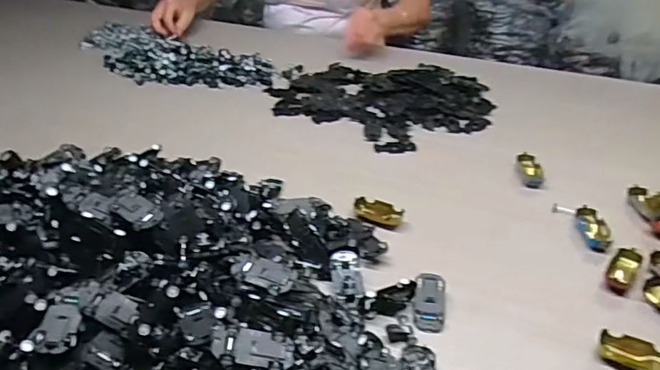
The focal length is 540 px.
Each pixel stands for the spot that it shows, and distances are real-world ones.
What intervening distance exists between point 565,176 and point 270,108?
483 mm

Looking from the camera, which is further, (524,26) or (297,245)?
(524,26)

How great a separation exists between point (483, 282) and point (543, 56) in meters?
1.824

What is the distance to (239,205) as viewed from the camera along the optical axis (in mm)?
621

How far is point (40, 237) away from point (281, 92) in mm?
522

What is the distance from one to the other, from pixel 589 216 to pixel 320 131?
40.6 cm

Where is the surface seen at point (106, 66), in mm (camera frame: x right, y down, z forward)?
(-442, -235, 1064)

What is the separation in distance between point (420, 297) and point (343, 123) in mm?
400

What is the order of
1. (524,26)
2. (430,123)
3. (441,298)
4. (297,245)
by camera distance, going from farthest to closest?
(524,26)
(430,123)
(297,245)
(441,298)

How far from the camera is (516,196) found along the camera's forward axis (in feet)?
2.343

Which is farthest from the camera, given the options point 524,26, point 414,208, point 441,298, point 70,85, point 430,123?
point 524,26

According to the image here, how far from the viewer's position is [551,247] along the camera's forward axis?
629 millimetres

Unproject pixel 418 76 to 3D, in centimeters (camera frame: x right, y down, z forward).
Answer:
(16.8, -20.6, 101.7)

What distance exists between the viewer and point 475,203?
27.38 inches

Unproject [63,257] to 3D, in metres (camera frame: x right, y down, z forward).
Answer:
(-0.261, 0.072, 0.527)

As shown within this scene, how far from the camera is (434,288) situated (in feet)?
1.805

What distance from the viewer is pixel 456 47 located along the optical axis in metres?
2.298

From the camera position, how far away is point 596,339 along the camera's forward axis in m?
0.507

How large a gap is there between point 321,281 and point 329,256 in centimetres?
2.8

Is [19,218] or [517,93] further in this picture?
[517,93]

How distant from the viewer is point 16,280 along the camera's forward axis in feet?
1.647

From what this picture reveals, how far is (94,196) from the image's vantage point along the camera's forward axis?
0.549 metres

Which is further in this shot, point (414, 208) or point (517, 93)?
point (517, 93)
